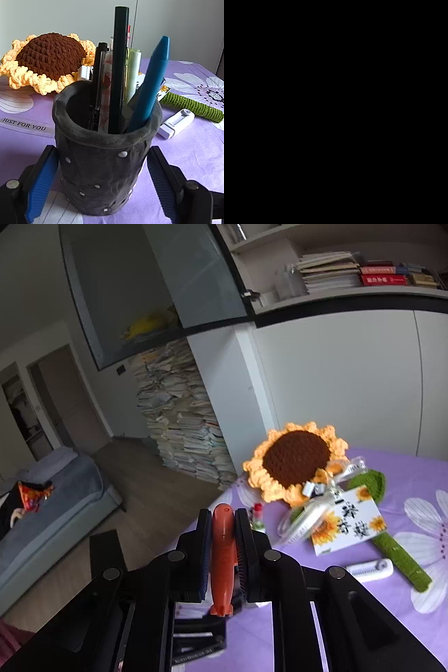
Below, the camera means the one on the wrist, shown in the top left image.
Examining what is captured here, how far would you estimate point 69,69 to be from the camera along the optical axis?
0.932 ft

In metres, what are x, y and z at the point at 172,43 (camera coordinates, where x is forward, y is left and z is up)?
(0.722, -0.268, 0.299)

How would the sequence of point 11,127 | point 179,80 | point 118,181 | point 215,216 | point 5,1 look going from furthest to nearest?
point 5,1
point 179,80
point 11,127
point 118,181
point 215,216

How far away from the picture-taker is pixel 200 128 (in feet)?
0.87

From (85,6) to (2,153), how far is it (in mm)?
561

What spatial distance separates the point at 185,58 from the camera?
0.79m

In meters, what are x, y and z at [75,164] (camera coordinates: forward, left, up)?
(0.103, 0.021, -0.031)

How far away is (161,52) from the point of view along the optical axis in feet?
0.28

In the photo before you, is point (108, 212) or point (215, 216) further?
point (108, 212)

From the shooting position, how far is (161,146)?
0.23 metres

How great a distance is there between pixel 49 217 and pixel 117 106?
0.12 meters

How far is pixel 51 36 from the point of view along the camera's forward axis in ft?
0.95

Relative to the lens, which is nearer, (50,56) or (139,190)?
(139,190)

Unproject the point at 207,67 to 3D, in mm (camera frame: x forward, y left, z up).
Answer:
(851, -516, 235)

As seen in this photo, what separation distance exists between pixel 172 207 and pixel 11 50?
0.37 m

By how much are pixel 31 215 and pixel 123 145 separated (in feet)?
0.18

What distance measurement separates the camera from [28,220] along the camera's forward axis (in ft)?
0.20

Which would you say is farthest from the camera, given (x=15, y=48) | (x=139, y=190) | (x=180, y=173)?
(x=15, y=48)

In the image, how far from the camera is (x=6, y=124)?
0.22m

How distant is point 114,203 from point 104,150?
68 millimetres

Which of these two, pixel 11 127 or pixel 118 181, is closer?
pixel 118 181

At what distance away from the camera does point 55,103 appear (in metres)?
0.10

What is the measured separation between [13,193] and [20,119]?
0.621 feet
